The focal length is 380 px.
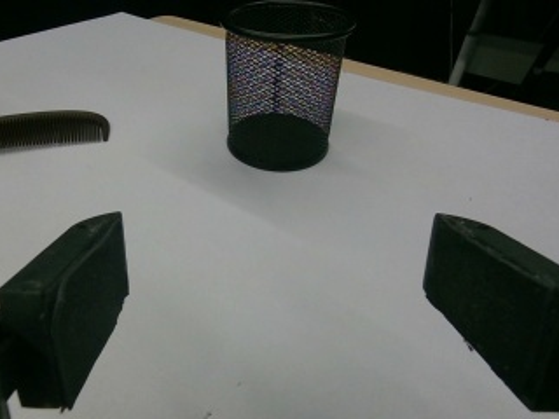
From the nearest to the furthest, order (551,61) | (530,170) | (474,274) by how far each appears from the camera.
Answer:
1. (474,274)
2. (530,170)
3. (551,61)

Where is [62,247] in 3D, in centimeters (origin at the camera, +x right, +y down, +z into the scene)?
(-4.4, 0.8, 7.2)

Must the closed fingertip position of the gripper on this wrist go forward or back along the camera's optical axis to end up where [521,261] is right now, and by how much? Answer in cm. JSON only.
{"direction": "back", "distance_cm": 3.7}

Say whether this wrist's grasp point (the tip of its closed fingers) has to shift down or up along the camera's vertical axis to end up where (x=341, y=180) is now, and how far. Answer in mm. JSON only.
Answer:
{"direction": "up", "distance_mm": 27}

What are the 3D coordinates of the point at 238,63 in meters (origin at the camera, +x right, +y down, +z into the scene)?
(-0.027, -0.095, 0.246)

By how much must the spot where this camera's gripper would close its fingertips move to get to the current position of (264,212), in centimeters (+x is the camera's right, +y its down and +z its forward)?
(-0.8, -0.5, 13.8)

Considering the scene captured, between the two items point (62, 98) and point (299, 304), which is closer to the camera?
point (299, 304)

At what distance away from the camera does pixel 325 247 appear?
231mm

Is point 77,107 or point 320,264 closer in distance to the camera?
point 320,264

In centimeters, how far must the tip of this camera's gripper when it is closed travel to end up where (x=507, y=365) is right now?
6.3

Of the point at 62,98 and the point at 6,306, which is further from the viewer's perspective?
the point at 62,98

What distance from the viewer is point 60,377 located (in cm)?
6.1

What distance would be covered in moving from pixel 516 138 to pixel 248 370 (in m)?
0.31

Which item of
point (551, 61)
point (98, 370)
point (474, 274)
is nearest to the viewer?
point (474, 274)

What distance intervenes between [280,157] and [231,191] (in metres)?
0.04

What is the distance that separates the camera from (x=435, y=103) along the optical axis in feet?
1.28

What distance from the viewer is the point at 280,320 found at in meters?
0.19

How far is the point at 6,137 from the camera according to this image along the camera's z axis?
11.32 inches

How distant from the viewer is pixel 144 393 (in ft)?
0.52

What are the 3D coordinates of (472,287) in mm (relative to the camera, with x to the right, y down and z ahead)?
(41, 17, 85)

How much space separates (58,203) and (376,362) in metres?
0.22

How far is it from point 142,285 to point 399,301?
5.37 inches

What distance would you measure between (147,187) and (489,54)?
1.61m

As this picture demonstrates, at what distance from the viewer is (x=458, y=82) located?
159.1 cm

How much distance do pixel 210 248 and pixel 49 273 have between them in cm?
16.1

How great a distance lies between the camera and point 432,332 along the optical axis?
193mm

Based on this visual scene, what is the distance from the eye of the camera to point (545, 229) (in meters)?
0.26
